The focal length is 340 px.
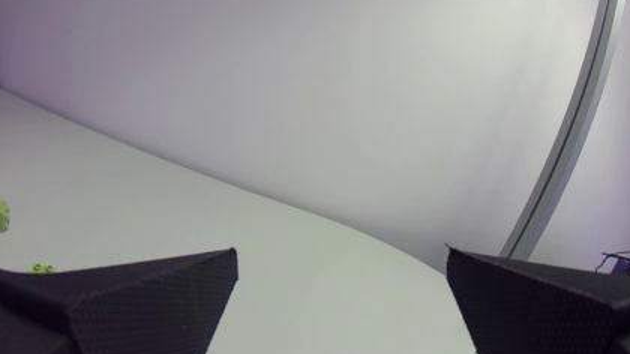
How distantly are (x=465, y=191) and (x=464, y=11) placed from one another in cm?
47.8

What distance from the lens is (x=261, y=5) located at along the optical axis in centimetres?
70.9

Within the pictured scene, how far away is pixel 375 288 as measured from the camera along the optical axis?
59.6 centimetres

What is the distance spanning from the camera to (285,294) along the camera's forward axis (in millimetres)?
494

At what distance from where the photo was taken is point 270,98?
77.7 cm

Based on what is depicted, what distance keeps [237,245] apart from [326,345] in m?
0.242

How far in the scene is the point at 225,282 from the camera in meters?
0.104

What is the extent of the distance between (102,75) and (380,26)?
71.4 cm

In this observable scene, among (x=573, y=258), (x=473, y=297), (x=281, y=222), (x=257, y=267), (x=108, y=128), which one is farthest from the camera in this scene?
(x=573, y=258)

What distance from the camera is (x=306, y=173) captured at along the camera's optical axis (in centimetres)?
83.5

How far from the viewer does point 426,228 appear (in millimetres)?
892

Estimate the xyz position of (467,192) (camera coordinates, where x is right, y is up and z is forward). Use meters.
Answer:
(0.412, -0.044, 0.864)

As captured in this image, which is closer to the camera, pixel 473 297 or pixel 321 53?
pixel 473 297

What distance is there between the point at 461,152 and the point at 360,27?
0.406 metres

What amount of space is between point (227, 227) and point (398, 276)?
0.356 meters

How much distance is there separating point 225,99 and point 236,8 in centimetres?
21.8

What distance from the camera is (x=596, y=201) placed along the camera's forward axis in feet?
2.987

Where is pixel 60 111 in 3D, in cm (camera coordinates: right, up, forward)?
(-73.1, 17.7, 76.2)

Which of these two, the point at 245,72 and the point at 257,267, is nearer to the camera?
the point at 257,267

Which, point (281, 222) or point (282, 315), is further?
point (281, 222)

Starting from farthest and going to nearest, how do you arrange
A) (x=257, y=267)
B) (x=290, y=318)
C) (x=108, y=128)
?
(x=108, y=128) → (x=257, y=267) → (x=290, y=318)

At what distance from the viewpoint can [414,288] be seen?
640 mm

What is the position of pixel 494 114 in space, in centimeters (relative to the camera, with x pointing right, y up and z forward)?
(46.8, 16.4, 79.9)
